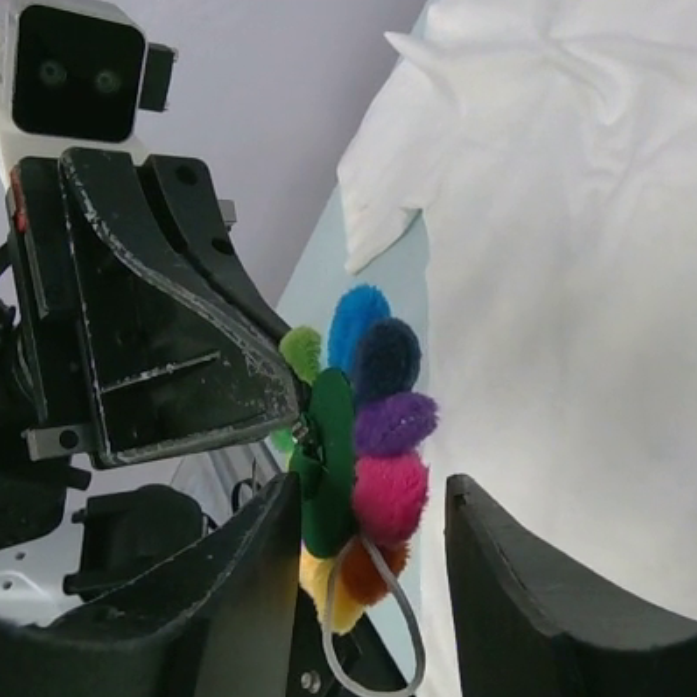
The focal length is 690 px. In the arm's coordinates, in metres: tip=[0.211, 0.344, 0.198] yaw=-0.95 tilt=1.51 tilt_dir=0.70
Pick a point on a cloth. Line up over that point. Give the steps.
Cloth: at (668, 184)
Spot straight below the gripper: (371, 490)
Error right in the picture ~ 0.021 m
Error up in the picture ~ 0.209 m
Picture right, in the arm's axes = (cos(yaw), sin(yaw)) = (cos(-0.95), sin(-0.95)) = (0.582, -0.813)
Picture up, in the arm's axes = (-sin(yaw), cos(yaw)) = (0.813, 0.582)
Move = error right * picture right + error up * picture up = 0.021 * (0.582, -0.813) + 0.209 * (0.813, 0.582) = (0.182, 0.105) m
Goal = tip + move = (0.211, 0.344) + (0.182, 0.105) = (0.393, 0.449) m
Length of the move = sqrt(0.182**2 + 0.105**2) = 0.210 m
Lined up before the move (within 0.02 m)? 0.210 >= 0.02, so no
